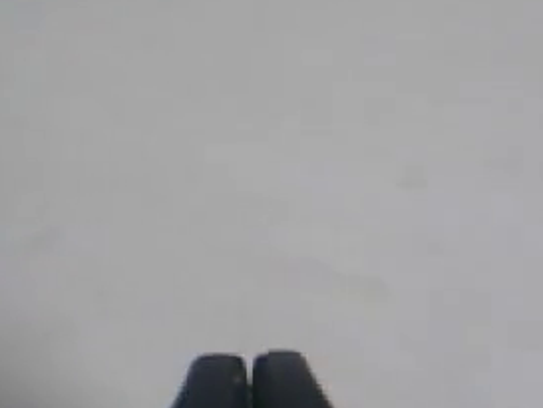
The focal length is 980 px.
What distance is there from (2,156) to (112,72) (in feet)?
0.18

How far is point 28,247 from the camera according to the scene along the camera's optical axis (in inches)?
14.67

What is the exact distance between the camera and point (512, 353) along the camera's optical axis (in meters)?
0.32

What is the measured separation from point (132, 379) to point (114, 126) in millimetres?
100

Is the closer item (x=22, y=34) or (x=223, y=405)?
(x=223, y=405)

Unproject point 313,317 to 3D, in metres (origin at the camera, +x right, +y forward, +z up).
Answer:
(0.014, 0.340, -0.039)

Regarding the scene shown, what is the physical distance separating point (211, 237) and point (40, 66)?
0.360 ft

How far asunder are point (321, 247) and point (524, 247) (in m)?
0.07

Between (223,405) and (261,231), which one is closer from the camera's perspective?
(223,405)

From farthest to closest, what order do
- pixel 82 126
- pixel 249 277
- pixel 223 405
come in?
pixel 82 126 > pixel 249 277 > pixel 223 405

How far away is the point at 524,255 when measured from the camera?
0.33 m

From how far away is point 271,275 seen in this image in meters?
0.35

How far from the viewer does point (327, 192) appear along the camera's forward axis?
35.4 centimetres

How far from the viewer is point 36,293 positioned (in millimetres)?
365

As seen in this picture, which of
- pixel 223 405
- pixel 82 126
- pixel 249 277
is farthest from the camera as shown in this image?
pixel 82 126

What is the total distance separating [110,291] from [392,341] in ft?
0.34

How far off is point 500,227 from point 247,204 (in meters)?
0.09

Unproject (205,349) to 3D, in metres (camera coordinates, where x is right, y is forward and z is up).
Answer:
(-0.023, 0.344, -0.051)

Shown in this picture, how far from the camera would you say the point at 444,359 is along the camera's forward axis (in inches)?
12.86

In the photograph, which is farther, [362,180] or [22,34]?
[22,34]

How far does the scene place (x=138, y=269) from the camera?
0.36m

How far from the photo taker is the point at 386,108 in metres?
0.36

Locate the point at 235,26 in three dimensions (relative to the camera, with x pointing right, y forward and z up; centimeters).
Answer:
(-1.4, 38.6, 7.0)
